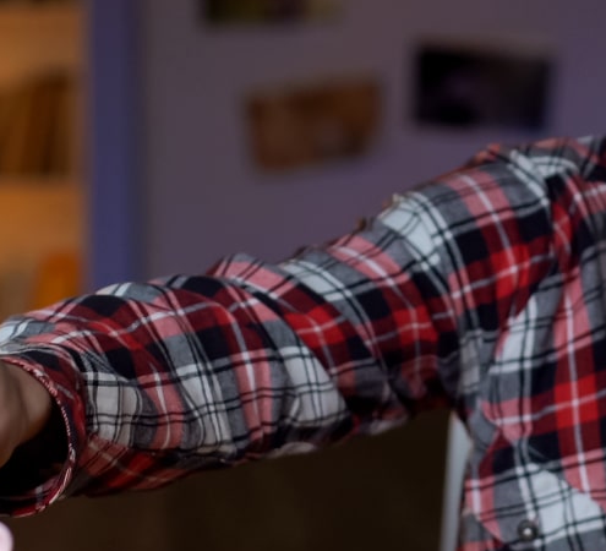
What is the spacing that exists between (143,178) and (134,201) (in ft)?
0.26

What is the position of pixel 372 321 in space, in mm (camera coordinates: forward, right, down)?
(1241, 53, 35)

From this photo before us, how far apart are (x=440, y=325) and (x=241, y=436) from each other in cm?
23

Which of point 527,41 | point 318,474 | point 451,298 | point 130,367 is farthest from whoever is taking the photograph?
point 527,41

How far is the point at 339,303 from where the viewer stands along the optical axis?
1.22 m

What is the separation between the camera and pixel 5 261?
5095mm

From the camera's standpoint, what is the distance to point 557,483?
4.25ft

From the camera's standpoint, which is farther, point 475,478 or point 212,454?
point 475,478

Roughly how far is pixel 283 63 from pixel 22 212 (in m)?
0.95

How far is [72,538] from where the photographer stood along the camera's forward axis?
90.3 inches

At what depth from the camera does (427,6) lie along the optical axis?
471 centimetres

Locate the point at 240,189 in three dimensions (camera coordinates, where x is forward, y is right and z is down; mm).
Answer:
(4871, -185, -256)

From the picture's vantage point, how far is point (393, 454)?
2.26 meters

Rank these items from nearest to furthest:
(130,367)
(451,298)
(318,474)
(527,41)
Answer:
(130,367) < (451,298) < (318,474) < (527,41)

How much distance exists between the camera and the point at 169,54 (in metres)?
4.92

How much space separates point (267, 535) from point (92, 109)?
2.60m

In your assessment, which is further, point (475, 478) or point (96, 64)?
point (96, 64)

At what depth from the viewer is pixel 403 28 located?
473cm

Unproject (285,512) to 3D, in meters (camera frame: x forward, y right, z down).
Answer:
(2.28, -0.02, 0.33)

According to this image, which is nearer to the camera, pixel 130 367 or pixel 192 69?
pixel 130 367

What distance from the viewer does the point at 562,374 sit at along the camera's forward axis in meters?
1.32

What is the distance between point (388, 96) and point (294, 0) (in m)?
0.40

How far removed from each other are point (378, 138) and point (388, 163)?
8cm
